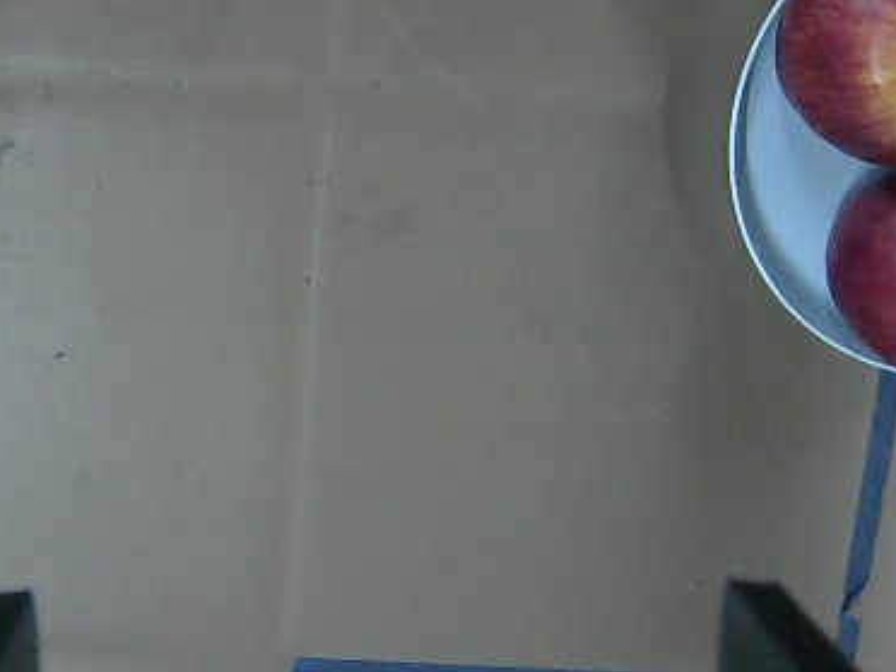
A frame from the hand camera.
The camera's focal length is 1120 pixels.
How far is the plate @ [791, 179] from where the fingertips are? Tell me briefly.

My estimate: 315 millimetres.

